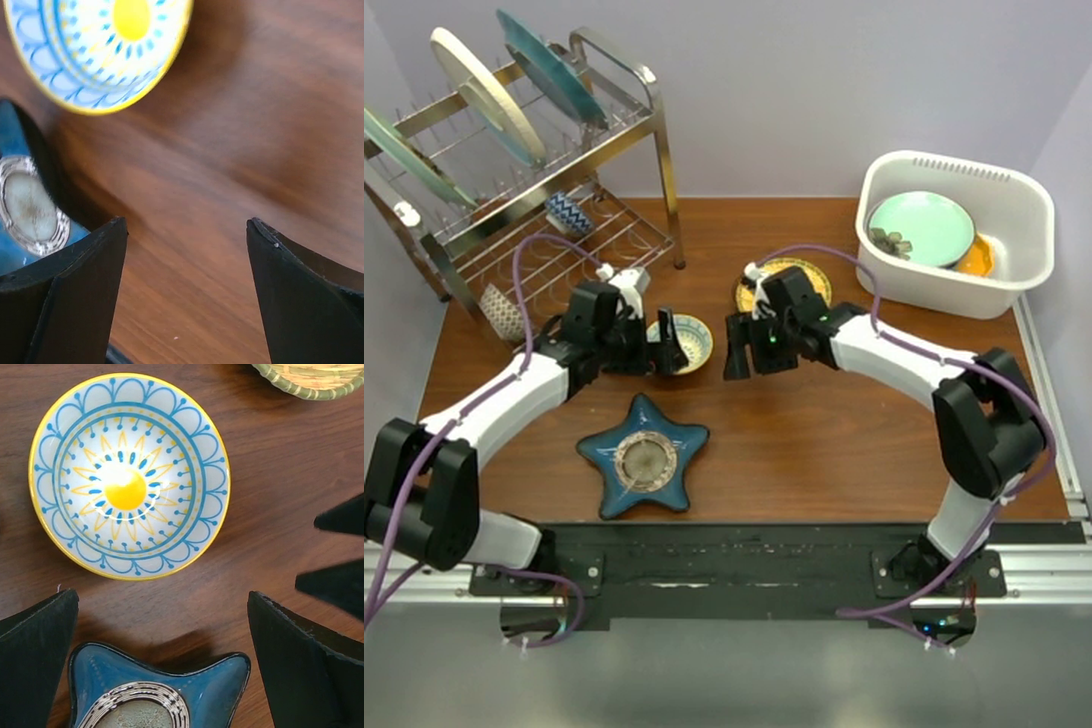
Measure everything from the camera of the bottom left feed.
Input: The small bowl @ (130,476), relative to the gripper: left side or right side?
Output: Left
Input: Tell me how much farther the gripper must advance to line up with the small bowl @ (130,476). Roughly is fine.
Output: 4 inches
